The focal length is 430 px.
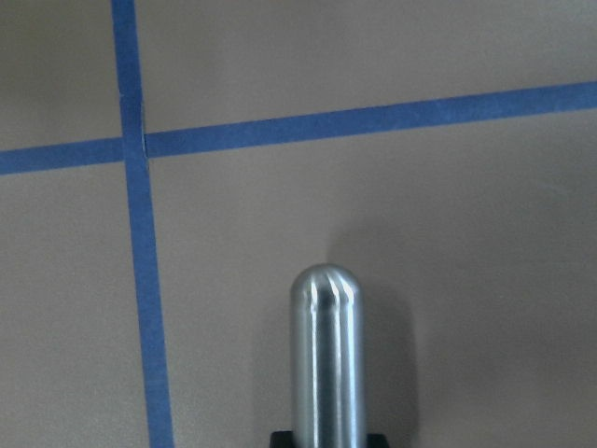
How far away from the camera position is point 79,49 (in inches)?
6.91

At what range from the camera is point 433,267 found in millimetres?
161

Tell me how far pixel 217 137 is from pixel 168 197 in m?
0.031

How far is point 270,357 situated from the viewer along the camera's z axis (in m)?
0.166

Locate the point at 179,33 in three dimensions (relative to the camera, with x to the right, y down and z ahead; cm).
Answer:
(-4.7, -7.6, 17.1)

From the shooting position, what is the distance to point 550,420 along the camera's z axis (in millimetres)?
156

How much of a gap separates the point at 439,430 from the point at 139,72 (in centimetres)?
18.0

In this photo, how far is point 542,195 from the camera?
15.7 cm

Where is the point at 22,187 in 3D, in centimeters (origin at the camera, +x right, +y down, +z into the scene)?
(-11.4, -1.6, 17.9)

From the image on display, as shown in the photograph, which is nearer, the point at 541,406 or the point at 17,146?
the point at 541,406

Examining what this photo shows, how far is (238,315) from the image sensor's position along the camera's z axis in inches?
6.62

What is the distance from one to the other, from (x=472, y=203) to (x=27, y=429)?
200mm

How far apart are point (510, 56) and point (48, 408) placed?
22.7cm

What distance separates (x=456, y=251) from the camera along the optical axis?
16.0 cm

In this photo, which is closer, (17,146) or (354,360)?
(354,360)

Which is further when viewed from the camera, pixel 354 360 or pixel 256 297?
pixel 256 297

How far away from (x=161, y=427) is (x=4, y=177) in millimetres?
121

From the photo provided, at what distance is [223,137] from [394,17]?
79 mm

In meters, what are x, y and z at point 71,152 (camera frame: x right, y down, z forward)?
(-0.092, -0.030, 0.176)

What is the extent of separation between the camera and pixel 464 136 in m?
0.160

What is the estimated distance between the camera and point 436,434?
16.1 centimetres
